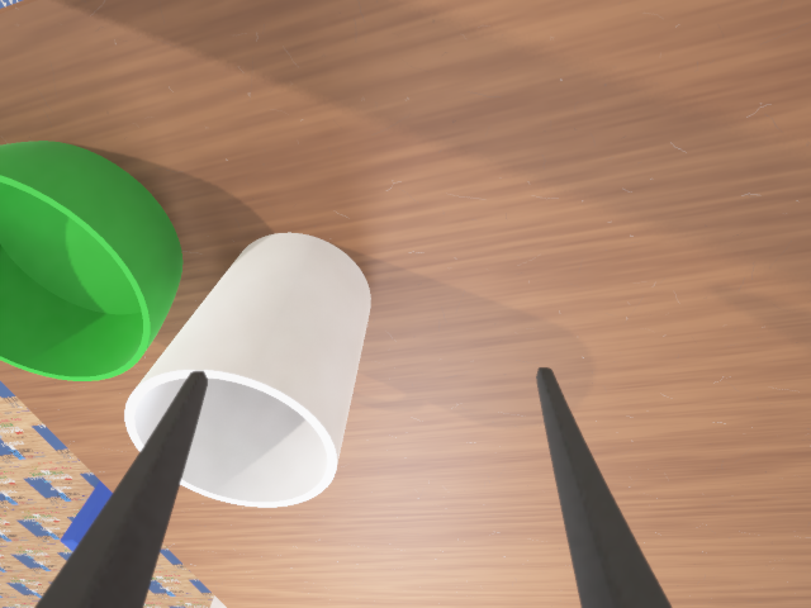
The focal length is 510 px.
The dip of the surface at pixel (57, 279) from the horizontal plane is 0°.
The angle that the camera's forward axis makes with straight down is 37°.
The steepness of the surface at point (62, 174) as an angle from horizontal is 84°.
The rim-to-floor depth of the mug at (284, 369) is 115 millimeters.
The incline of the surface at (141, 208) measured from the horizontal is 79°.
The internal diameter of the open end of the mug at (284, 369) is 88 millimeters.
